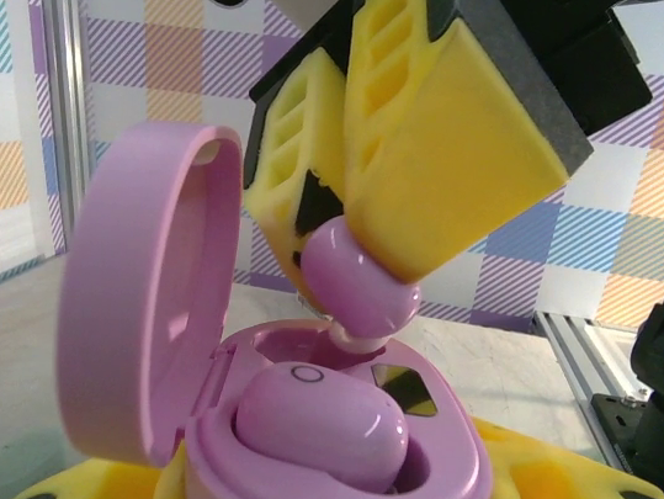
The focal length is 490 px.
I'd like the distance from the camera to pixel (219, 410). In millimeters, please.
Its depth is about 61 millimeters.
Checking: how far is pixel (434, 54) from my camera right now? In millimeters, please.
I'd estimate 72 millimeters.
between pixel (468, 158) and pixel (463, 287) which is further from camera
Pixel (463, 287) is deeper.
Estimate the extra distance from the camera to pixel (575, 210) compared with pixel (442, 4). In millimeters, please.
Close to 589 millimeters.
